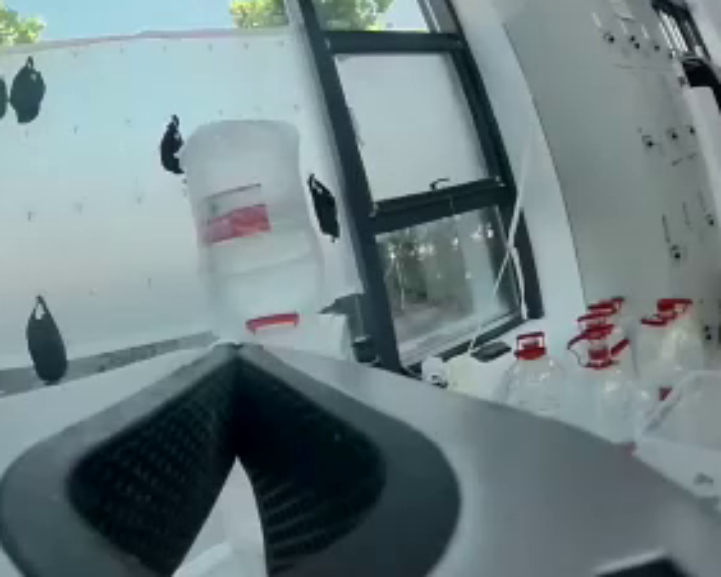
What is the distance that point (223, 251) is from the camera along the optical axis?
755 mm

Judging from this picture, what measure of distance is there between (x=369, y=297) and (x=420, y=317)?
0.36 m

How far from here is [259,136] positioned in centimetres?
74.5

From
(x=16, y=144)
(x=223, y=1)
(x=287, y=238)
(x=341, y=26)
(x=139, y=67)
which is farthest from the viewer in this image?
(x=341, y=26)

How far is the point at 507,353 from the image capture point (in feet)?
5.91

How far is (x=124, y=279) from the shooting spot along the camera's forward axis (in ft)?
4.11

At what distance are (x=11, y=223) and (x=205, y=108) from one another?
907mm

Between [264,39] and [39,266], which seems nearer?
[39,266]

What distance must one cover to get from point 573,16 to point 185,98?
175.0 cm

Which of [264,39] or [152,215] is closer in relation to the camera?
[152,215]

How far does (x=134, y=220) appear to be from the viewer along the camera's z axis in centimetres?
125.3

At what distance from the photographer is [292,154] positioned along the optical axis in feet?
2.65

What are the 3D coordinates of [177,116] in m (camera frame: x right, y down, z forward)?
(-0.708, -0.666, 1.298)

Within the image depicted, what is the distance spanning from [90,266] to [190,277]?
378 mm

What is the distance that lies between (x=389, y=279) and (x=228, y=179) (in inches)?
46.05

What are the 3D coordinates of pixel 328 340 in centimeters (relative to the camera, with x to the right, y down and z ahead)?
(-5.9, 10.2, 77.7)

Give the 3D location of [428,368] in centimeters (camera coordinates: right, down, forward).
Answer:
(27.5, 32.6, 167.5)

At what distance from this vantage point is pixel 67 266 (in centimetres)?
114.4

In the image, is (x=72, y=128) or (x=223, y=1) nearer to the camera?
(x=72, y=128)

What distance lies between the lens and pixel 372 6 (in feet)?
5.84

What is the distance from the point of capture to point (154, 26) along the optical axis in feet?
3.99

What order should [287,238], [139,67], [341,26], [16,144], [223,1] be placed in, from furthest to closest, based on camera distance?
1. [341,26]
2. [223,1]
3. [139,67]
4. [16,144]
5. [287,238]

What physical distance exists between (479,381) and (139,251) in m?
1.41
